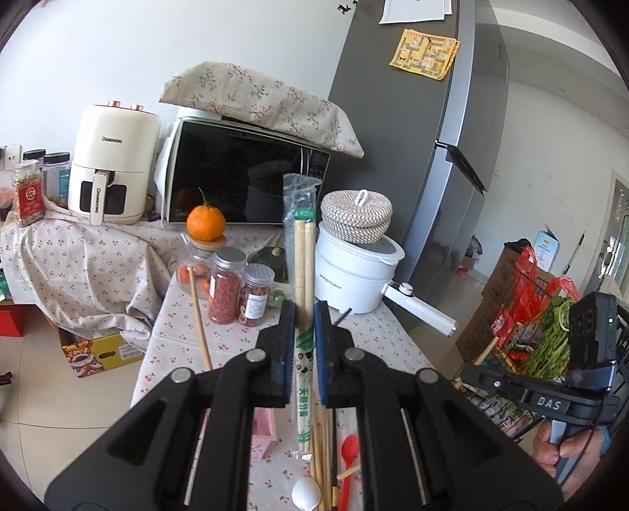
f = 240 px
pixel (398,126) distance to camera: 0.692 m
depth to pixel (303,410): 0.115 m
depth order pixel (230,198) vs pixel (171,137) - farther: pixel (230,198)
